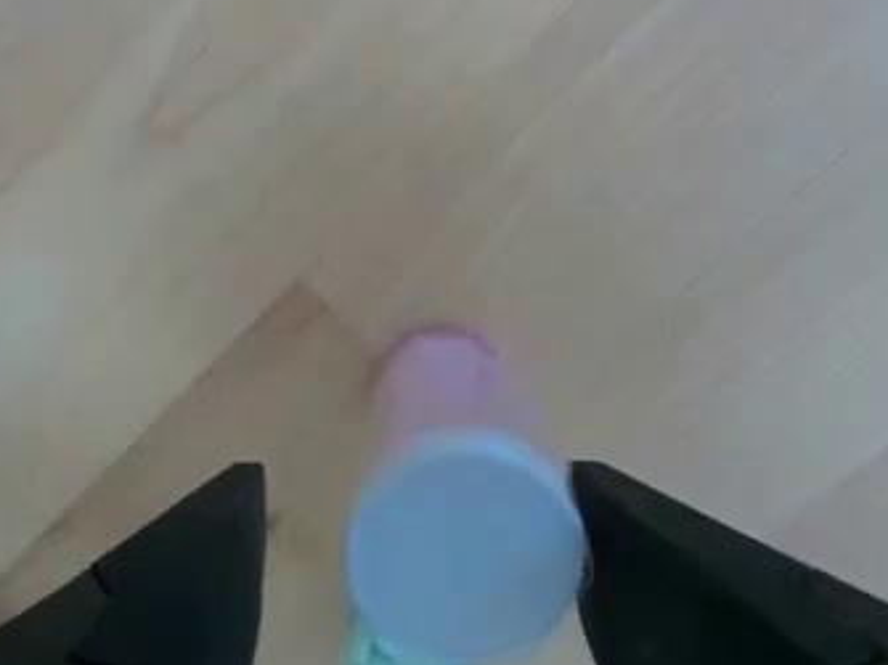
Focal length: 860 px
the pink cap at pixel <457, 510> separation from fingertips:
2.3 centimetres
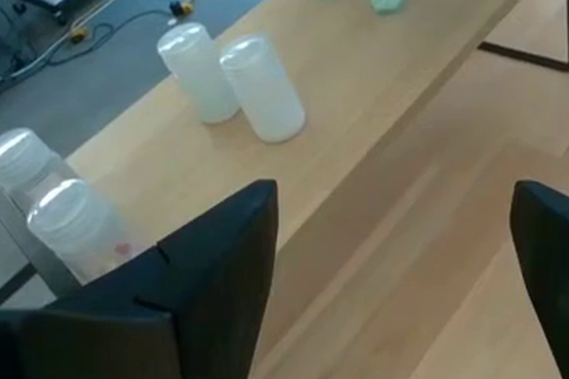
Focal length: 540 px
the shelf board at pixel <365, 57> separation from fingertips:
26.5 centimetres
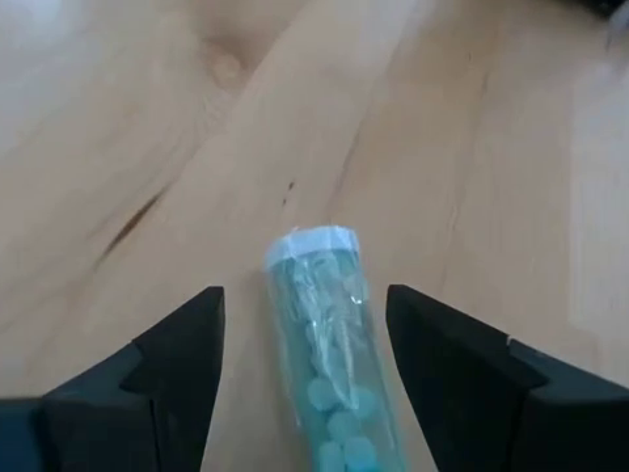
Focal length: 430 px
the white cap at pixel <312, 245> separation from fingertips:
1.7 centimetres
